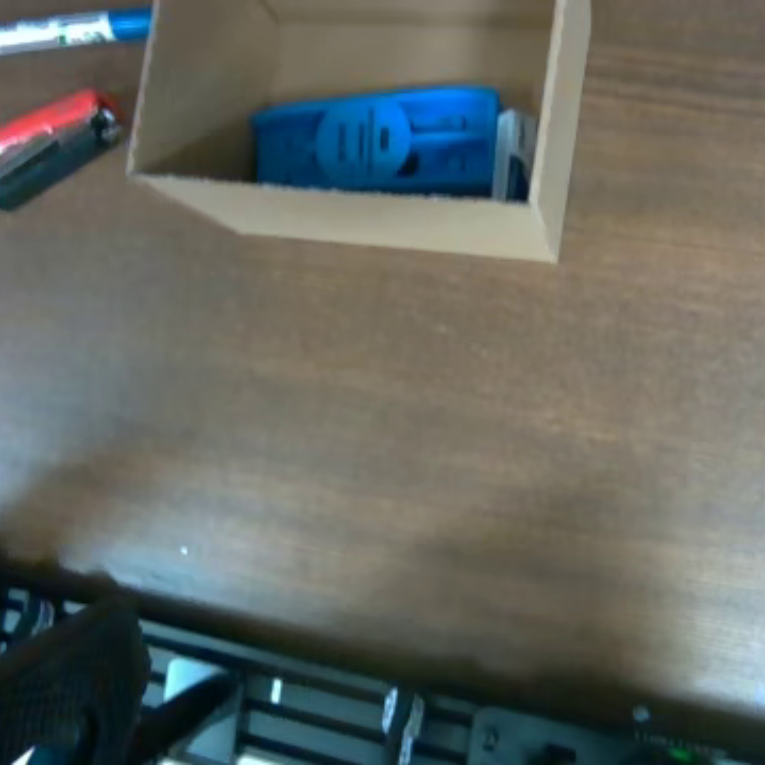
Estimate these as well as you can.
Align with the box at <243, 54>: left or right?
Left
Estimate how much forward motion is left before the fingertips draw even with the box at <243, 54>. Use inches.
Roughly 14.2 inches
